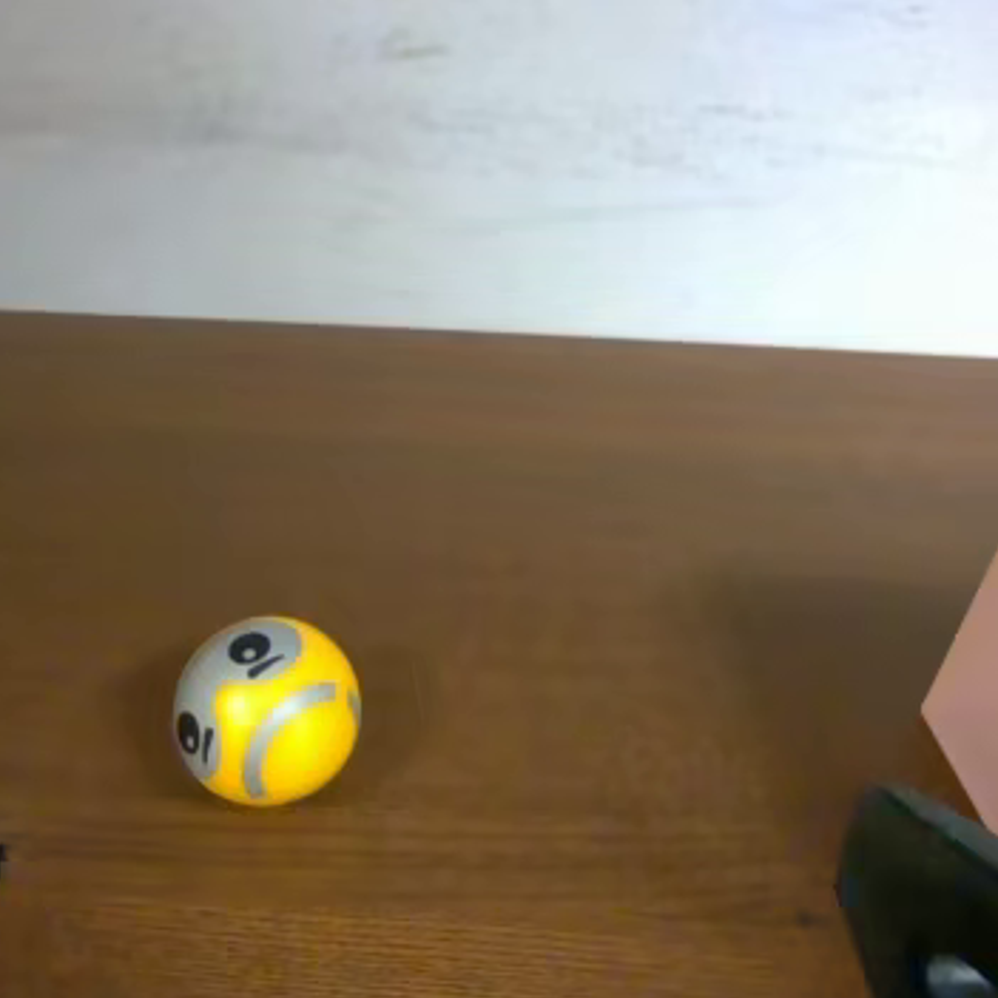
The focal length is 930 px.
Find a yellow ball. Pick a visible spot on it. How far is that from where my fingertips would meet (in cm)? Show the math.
Where the fingertips would meet: at (404, 838), depth ~ 9.5 cm
Yellow ball: at (268, 692), depth ~ 26.8 cm
Ahead = object depth - fingertip depth = 26.8 - 9.5 = 17.3 cm
Right of the fingertips ~ -4.1 cm
Down from the fingertips ~ 1.9 cm
Straight-line distance = sqrt(ahead**2 + right**2 + down**2) = sqrt(17.3**2 + (-4.1)**2 + 1.9**2) = 17.9 cm
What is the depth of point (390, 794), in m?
0.304
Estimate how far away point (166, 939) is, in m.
0.259
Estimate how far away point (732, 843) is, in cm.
29.1
